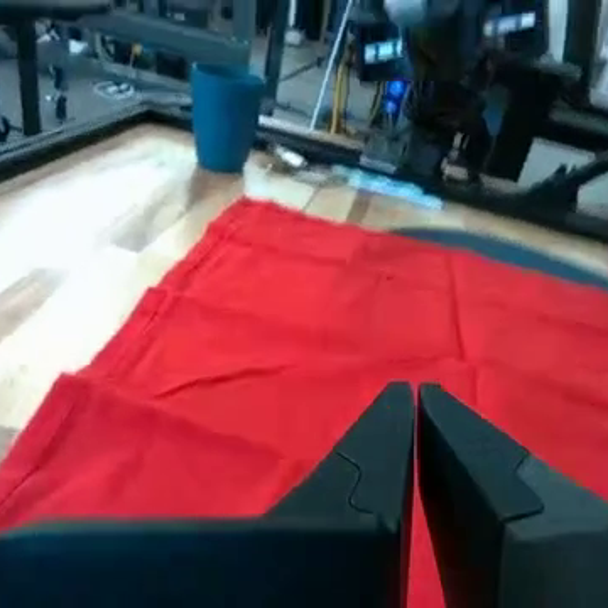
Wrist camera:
(1) How far ahead of the fingertips is the red cloth at (309, 309), measured along the gripper's pointing direction in cm? Reply in plain English.
Solution: The forward distance from the fingertips along the gripper's pointing direction to the red cloth at (309, 309) is 28.8 centimetres.
(2) Right or left: which way to slide the gripper toward the red cloth at (309, 309)? Reply in plain English.
Solution: Aligning the TCP with the red cloth at (309, 309) requires a shift to the left.
